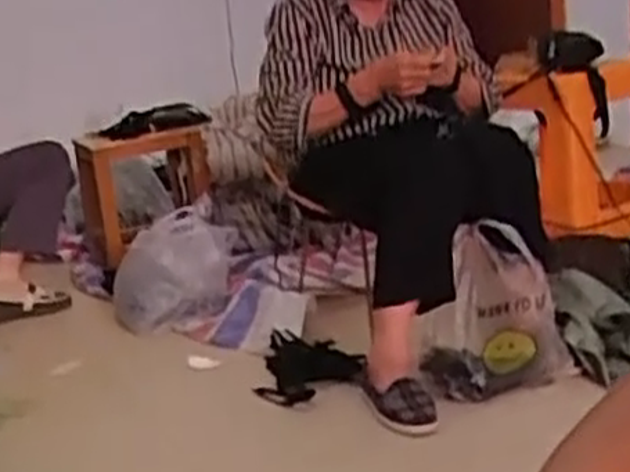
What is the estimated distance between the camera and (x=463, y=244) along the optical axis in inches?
68.28

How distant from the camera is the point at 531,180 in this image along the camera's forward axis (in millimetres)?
2035

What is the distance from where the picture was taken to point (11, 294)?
2518 mm

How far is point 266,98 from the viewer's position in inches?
72.79

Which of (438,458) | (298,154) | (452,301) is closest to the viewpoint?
(438,458)

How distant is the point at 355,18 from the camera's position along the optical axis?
1855mm

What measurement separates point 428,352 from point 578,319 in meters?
0.277

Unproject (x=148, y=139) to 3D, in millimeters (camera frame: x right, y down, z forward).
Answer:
(-470, -274, 2807)

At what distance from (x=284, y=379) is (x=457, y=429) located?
451 mm

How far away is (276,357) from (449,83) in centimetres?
64.3

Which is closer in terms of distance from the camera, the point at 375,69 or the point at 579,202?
the point at 375,69

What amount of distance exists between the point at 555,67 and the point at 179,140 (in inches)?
41.03

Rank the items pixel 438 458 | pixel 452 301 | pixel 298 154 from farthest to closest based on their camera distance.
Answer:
pixel 298 154, pixel 452 301, pixel 438 458

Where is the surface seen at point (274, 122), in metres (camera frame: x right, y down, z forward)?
(-0.077, -0.217, 1.913)

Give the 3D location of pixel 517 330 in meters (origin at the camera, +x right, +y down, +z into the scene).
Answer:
(0.339, 0.158, 1.702)

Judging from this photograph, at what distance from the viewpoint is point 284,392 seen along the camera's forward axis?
1838mm

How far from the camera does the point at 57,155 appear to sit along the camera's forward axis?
2.741m

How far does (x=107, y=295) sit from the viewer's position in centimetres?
261.8

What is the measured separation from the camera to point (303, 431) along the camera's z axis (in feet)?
5.558

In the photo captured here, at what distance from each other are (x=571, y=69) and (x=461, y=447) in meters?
0.931

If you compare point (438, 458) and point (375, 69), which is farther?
point (375, 69)

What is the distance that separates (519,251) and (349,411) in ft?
1.319

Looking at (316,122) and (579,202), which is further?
(579,202)
